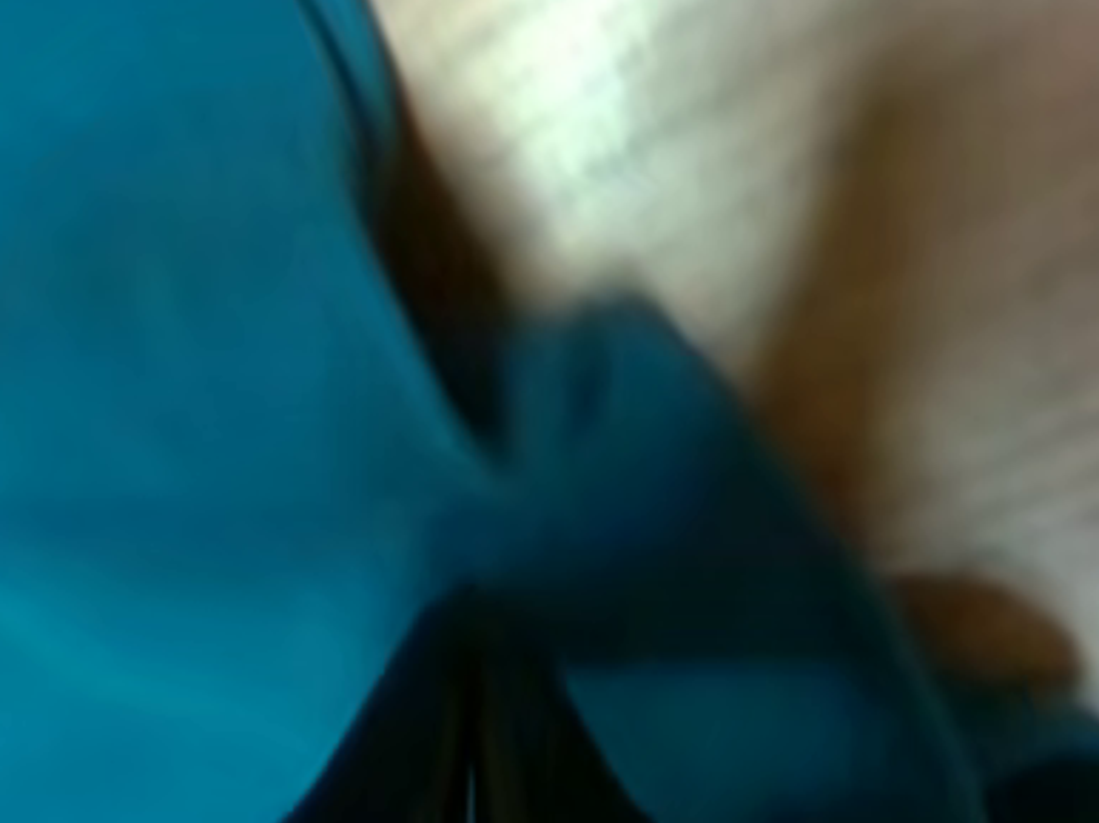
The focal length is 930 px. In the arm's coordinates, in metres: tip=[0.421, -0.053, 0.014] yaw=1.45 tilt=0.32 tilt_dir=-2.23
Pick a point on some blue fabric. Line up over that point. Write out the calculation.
Blue fabric: at (35, 491)
Going straight down, the gripper lands at: (513, 556)
Error right in the picture ≈ -0.072 m
Error up in the picture ≈ -0.002 m
Picture right, in the arm's axes = (cos(yaw), sin(yaw)) = (cos(1.45), sin(1.45)) = (0.121, 0.993)
Picture up, in the arm's axes = (-sin(yaw), cos(yaw)) = (-0.993, 0.121)
Move = error right × picture right + error up × picture up = -0.072 × (0.121, 0.993) + (-0.002) × (-0.993, 0.121) = (-0.007, -0.072) m
Target = tip + move = (0.421, -0.053) + (-0.007, -0.072) = (0.414, -0.125) m
Length of the move = √((-0.007)² + (-0.072)²) = 0.072 m
Lined up before moving (within 0.02 m)? 0.072 ≥ 0.02, so no
